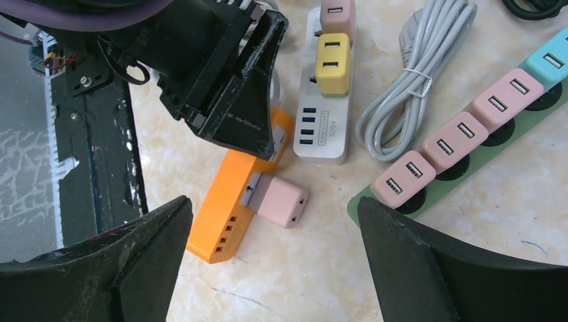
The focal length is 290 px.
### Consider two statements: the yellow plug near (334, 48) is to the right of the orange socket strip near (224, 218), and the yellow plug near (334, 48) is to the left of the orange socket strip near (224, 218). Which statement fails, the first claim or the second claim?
the second claim

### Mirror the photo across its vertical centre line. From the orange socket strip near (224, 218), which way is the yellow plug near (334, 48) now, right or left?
left

